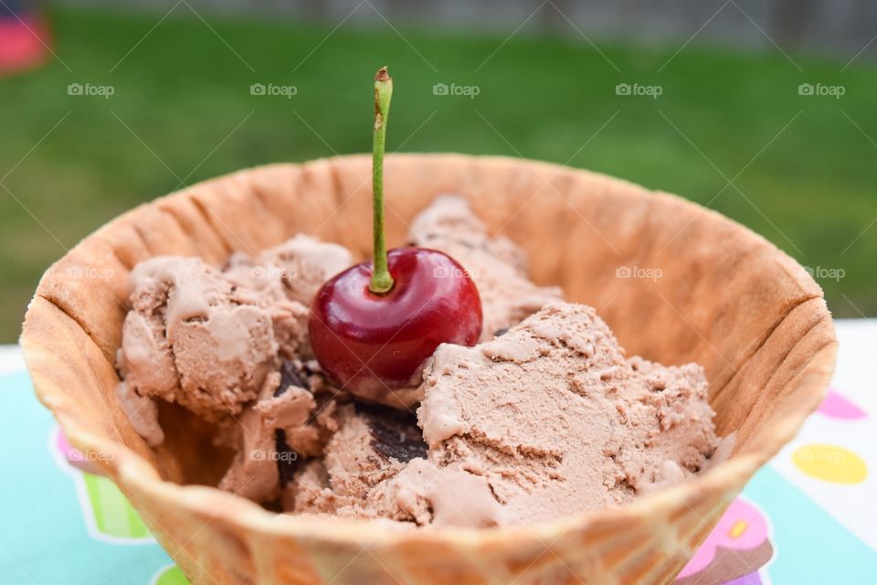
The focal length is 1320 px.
Q: distance between the red cherry at (392,321) and the scoop of chocolate ice cream at (548,427) (mm)? No need to be exact. Don't use digits.
=> twenty-seven millimetres
What's the distance from my viewpoint to the chocolate chunk at (394,432) (mm)? No need to be exact. Don't use digits.
=> one hundred eighty-nine millimetres
Guess how far the scoop of chocolate ice cream at (548,427) is from the lens. (in mm) No need to be exact. Don't use digits.
=> one hundred seventy-five millimetres
What's the front-to-back distance from the spot at pixel (627,392) to the spot at pixel (829,442), relative to the camera (mm)? No need to be exact. Don't use digits.
=> thirty millimetres
Estimate depth: the cherry stem. (in mm) No need to be exact. Don't use digits.
=> one hundred eighty-seven millimetres
Less than 400 millimetres from the camera: is that where the red cherry is?
=> yes
Please identify which of the spot at pixel (549,370) and the spot at pixel (78,478) is nearest the camera.
=> the spot at pixel (549,370)
Tell me how far it is between the cherry stem at (377,182) and the chocolate chunk at (394,432). (in mm) No need to be exact. Don't use digits.
=> thirty-six millimetres
